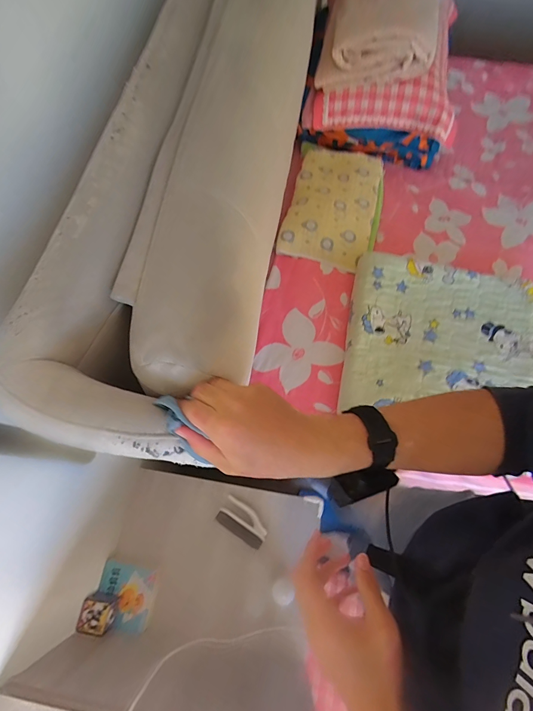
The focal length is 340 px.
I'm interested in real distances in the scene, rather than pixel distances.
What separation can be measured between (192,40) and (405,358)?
77.7 cm

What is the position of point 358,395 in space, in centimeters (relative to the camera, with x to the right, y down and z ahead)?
(22.2, 9.8, 82.4)

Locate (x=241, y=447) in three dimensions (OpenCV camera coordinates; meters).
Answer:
(-0.023, 0.085, 0.312)

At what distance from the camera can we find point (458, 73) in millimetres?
1124

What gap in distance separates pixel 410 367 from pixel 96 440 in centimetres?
76.6

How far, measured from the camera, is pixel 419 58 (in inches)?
35.78

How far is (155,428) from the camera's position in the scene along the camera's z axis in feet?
1.091

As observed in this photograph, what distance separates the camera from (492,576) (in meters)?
0.339

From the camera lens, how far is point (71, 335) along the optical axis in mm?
369

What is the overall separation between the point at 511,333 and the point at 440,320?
17.6cm

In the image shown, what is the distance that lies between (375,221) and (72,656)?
1.228 metres

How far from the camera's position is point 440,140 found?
1.006 meters

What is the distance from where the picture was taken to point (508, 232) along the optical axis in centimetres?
104.0

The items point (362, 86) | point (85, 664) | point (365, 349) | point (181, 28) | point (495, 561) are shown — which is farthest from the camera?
point (362, 86)

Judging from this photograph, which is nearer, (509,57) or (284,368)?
(284,368)

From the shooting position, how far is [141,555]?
786 mm

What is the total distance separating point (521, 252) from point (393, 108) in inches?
22.30

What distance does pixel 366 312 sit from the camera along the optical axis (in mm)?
912

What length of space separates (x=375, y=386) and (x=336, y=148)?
0.842m

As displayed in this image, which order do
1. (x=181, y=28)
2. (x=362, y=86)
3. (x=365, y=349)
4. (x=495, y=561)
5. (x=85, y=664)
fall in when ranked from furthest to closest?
(x=362, y=86) > (x=365, y=349) > (x=85, y=664) > (x=181, y=28) > (x=495, y=561)

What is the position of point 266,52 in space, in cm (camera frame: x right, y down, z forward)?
(0.1, -69.6, 78.1)

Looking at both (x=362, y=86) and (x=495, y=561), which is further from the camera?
(x=362, y=86)
